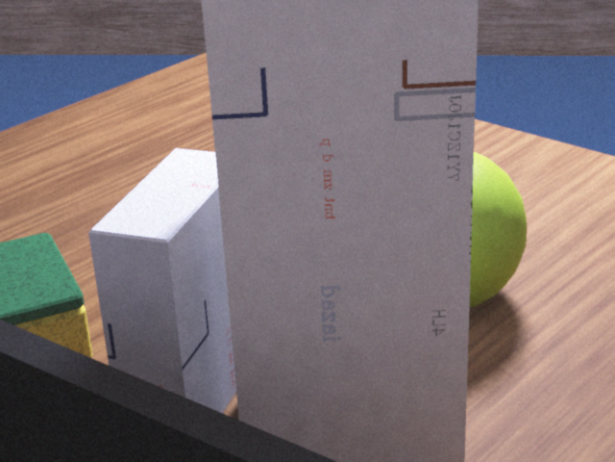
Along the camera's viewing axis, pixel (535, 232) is 0.52 m out.
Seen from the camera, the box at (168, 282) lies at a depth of 0.35 m.
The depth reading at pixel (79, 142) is 0.64 m.
